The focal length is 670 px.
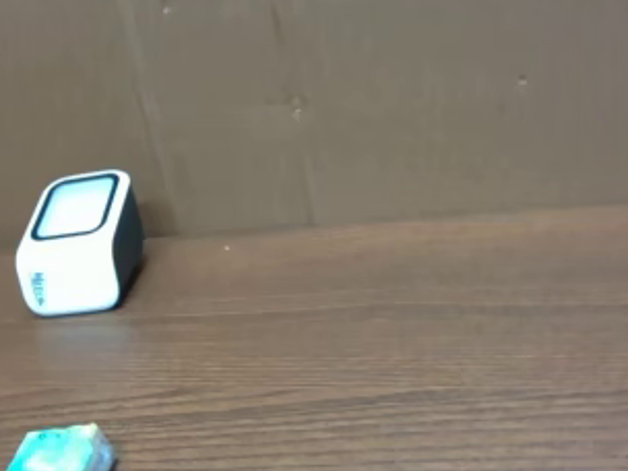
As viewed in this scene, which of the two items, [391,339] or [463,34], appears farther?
[463,34]

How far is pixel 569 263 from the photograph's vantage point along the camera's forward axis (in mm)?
515

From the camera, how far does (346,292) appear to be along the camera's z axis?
1.730 ft

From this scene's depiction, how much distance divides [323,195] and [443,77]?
153 millimetres

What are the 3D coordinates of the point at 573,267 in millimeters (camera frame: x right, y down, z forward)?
(189, 24, 507)

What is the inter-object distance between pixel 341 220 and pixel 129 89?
241 mm

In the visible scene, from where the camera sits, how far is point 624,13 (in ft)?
1.736

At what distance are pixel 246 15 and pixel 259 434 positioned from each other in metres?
0.369

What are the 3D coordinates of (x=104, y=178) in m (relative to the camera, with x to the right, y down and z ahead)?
(-0.196, -0.053, 0.613)

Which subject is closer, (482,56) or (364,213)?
(482,56)

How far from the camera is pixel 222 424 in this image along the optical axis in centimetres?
40.1

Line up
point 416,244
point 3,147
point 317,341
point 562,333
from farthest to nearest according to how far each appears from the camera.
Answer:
1. point 3,147
2. point 416,244
3. point 317,341
4. point 562,333

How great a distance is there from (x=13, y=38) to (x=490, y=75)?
45.1 cm

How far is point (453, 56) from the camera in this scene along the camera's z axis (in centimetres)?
56.8

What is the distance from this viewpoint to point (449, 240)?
57.9 cm

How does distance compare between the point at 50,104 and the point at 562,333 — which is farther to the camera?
the point at 50,104

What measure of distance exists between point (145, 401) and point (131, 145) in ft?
1.043

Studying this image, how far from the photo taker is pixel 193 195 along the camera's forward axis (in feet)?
2.223

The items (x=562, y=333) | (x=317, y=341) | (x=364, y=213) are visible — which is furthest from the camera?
(x=364, y=213)

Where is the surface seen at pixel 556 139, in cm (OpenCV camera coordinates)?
(20.1, -7.9, 58.0)

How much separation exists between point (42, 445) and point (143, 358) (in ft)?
0.421

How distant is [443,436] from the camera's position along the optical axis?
0.363 metres

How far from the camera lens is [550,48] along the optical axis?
0.550 metres
